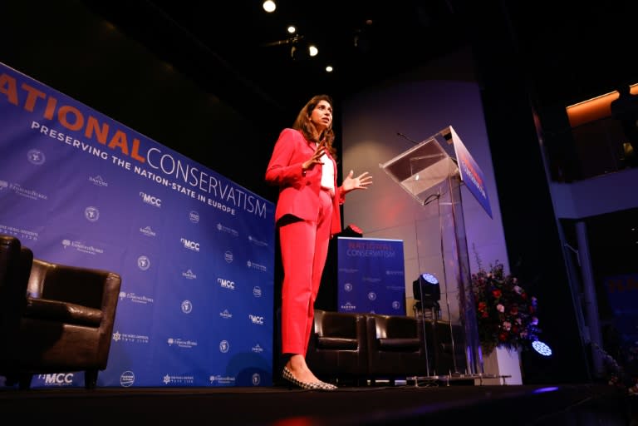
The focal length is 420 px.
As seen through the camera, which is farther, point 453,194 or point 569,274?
point 569,274

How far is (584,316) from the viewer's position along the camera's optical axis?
684 centimetres

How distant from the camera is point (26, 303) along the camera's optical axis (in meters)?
2.45

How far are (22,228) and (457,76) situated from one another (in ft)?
20.0

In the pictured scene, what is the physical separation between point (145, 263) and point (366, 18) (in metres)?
4.30

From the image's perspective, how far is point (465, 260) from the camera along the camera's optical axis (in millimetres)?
2492

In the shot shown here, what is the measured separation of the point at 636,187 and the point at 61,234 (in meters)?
7.55

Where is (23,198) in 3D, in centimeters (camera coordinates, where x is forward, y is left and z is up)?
(326, 230, 11)

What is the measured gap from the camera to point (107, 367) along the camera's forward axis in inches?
137

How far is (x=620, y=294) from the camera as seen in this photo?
337 inches

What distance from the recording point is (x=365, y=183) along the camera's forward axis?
249 cm

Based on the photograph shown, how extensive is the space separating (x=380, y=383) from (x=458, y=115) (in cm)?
411

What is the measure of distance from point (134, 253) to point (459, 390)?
3.41 meters

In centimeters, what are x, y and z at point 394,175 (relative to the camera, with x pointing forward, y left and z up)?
(292, -52, 26)

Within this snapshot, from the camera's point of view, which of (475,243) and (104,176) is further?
(475,243)

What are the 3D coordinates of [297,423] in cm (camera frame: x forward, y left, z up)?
(39, 2, -19)

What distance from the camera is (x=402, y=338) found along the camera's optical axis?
4.44 meters

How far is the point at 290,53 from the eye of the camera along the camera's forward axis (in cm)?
610

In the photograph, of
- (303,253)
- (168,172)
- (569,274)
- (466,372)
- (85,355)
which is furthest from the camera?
(569,274)

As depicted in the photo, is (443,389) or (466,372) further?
(466,372)

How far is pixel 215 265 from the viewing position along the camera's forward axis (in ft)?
15.7

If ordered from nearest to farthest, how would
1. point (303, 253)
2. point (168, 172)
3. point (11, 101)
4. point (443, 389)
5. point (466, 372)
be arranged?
1. point (443, 389)
2. point (303, 253)
3. point (466, 372)
4. point (11, 101)
5. point (168, 172)

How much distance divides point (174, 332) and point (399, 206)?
3.86 m
